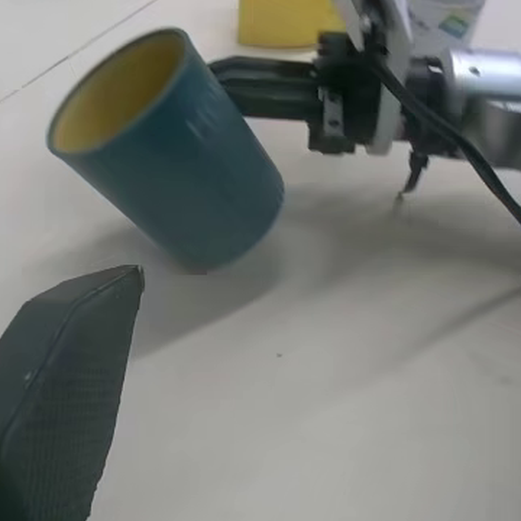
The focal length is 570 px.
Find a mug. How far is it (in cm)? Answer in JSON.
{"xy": [149, 129], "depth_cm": 23.6}
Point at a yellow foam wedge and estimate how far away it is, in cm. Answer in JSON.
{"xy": [265, 16], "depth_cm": 47.9}
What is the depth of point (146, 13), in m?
0.532
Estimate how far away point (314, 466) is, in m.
0.246
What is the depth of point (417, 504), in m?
0.240
